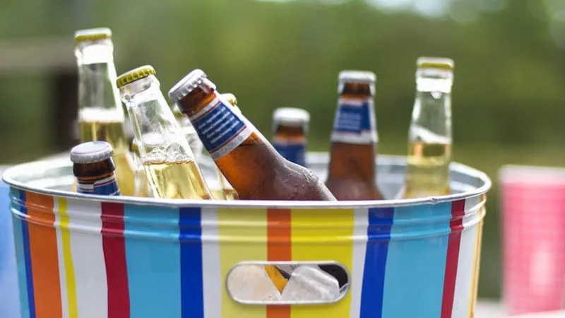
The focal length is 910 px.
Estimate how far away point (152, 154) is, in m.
0.646
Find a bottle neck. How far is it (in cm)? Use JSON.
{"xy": [155, 124], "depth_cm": 64.8}
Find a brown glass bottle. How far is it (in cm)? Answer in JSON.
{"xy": [242, 147], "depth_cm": 63.7}
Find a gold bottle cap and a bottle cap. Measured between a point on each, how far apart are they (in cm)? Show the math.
Gold bottle cap: at (135, 75), depth ≈ 62.1 cm
Bottle cap: at (186, 85), depth ≈ 60.2 cm
Offset across the image ≈ 3.8 cm
Depth offset = 62.1 - 60.2 = 1.9 cm
Straight-line distance = √(offset across the image² + depth offset²) = √(3.8² + 1.9²) = 4.2 cm
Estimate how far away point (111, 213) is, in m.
0.561
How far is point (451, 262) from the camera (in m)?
0.599
